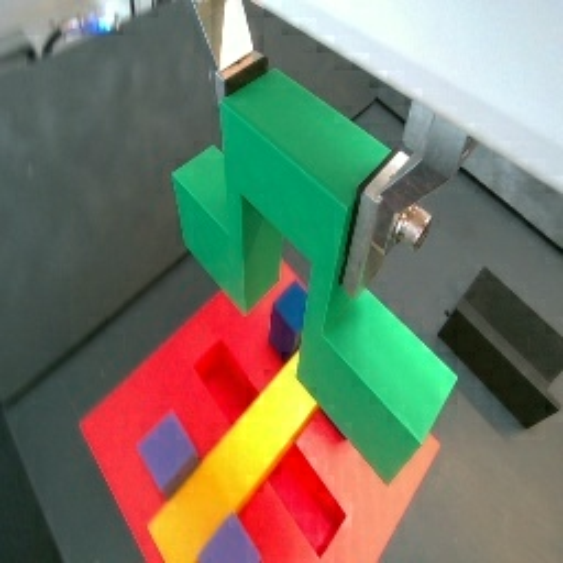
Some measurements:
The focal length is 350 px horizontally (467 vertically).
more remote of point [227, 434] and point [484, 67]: point [227, 434]
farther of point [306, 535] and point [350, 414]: point [306, 535]
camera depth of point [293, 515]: 0.315 metres
